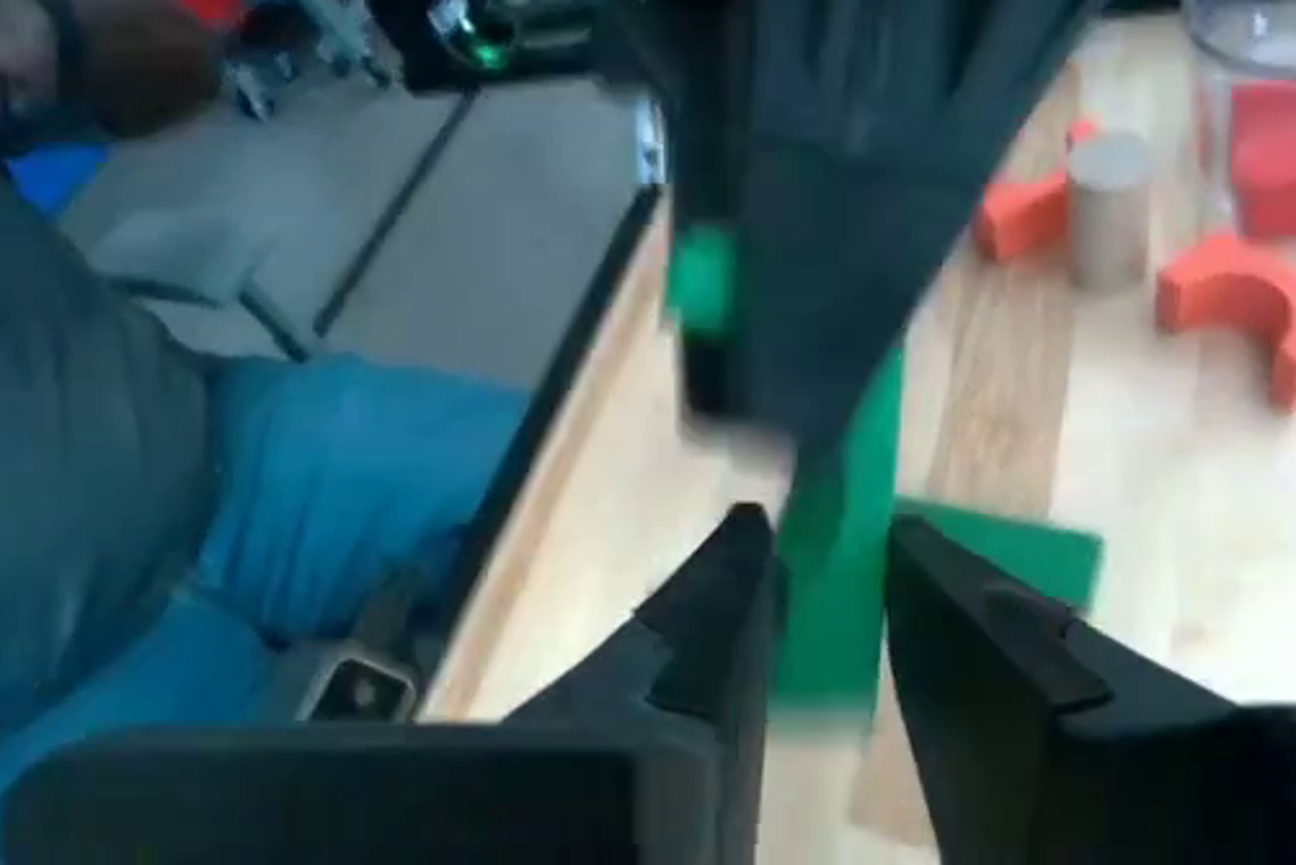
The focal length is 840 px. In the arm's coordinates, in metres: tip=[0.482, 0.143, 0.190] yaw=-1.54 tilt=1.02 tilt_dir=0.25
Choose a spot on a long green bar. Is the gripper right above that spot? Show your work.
Long green bar: at (832, 494)
Where the gripper would land: (829, 548)
Gap right in the picture ≈ 0.004 m
Gap up in the picture ≈ 0.001 m
Picture right, in the arm's axes = (cos(yaw), sin(yaw)) = (cos(-1.54), sin(-1.54)) = (0.031, -1.000)
Picture up, in the arm's axes = (-sin(yaw), cos(yaw)) = (1.000, 0.031)
Move = gap right × picture right + gap up × picture up = 0.004 × (0.031, -1.000) + 0.001 × (1.000, 0.031) = (0.001, -0.004) m
New position = tip + move = (0.482, 0.143) + (0.001, -0.004) = (0.483, 0.139) m
Distance to move = √(0.001² + (-0.004)²) = 0.004 m
Lined up (within 0.02 m)? 0.004 < 0.02, so yes
